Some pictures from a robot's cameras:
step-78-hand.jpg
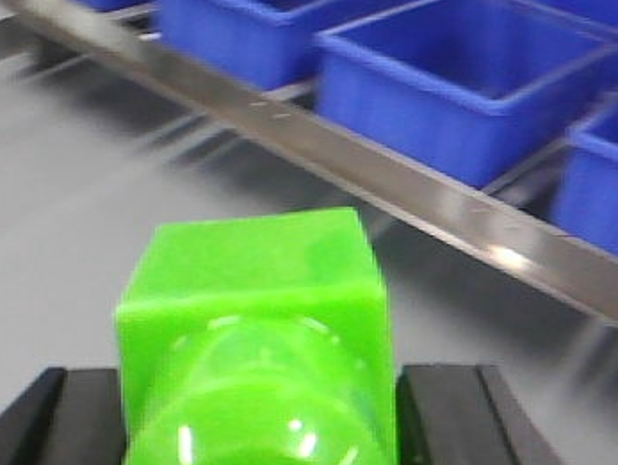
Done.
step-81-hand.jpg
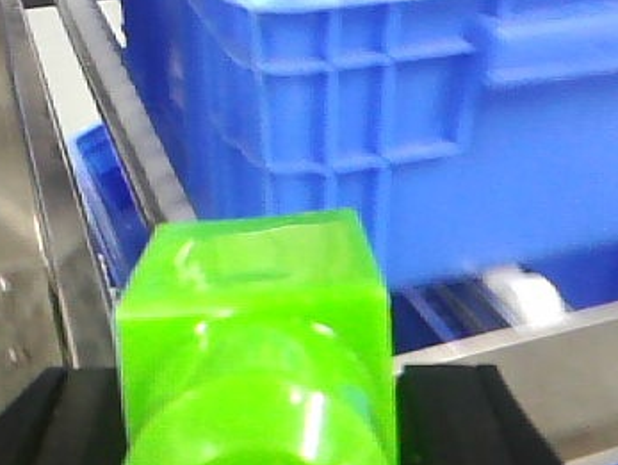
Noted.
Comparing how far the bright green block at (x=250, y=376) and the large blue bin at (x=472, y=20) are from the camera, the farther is the large blue bin.
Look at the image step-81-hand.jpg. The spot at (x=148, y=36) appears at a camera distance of two feet.
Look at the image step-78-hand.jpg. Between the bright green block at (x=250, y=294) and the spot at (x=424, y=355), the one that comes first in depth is the bright green block at (x=250, y=294).
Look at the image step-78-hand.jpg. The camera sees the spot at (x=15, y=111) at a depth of seven feet.
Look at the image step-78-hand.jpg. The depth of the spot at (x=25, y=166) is seven feet.
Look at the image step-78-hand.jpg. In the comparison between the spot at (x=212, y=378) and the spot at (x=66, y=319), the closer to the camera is the spot at (x=212, y=378).
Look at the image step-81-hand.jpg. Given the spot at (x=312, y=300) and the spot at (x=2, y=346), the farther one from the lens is the spot at (x=2, y=346).
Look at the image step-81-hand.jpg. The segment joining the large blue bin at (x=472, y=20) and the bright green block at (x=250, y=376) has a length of one foot.
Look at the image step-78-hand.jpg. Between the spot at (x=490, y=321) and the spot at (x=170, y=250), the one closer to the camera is the spot at (x=170, y=250).
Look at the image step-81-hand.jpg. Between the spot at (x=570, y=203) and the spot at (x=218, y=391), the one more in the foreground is the spot at (x=218, y=391).
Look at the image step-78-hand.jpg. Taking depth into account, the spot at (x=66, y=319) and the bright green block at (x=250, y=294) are five feet apart.
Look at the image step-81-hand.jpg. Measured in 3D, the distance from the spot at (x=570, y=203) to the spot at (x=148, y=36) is one foot.
